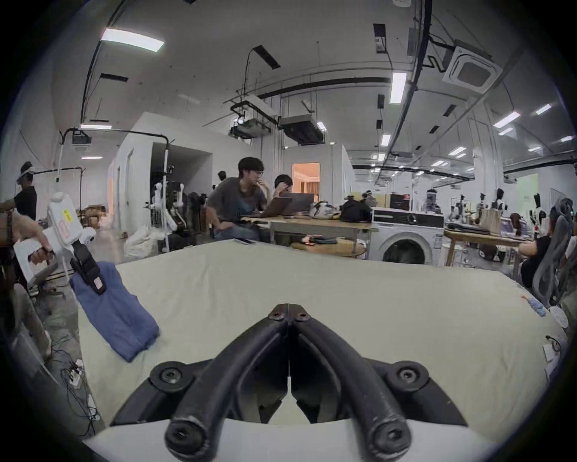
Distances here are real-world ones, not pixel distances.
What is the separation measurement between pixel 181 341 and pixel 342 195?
6354 mm

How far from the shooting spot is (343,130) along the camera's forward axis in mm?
7159

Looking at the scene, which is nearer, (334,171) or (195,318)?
(195,318)

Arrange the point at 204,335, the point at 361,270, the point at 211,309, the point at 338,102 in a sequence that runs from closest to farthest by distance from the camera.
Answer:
the point at 204,335
the point at 211,309
the point at 361,270
the point at 338,102

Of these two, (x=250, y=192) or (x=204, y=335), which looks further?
(x=250, y=192)

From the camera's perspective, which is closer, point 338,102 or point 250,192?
point 250,192

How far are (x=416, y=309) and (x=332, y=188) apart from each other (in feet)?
19.584

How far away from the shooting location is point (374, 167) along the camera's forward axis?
720.3 centimetres

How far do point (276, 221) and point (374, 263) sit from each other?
747 millimetres

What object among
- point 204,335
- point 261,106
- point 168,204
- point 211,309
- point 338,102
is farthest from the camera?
point 338,102

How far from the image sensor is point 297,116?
4481 mm

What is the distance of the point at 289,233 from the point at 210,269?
112.3 cm

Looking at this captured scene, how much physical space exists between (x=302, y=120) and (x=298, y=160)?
6.169 feet

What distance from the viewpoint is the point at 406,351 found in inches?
9.90

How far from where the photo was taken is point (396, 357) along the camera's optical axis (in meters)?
0.241

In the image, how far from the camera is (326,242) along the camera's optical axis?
6.118ft

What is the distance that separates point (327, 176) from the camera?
5.940 metres

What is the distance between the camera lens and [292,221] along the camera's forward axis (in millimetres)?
1256

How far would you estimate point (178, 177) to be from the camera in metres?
4.939

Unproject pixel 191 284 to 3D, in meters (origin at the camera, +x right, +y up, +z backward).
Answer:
(-0.342, -0.189, -0.525)

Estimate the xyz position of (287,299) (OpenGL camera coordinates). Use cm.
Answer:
(-0.2, -21.0, -49.8)

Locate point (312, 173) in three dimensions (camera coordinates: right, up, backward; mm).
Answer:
(945, 2268, -6454)

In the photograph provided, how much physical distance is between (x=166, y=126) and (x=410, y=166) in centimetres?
958.3
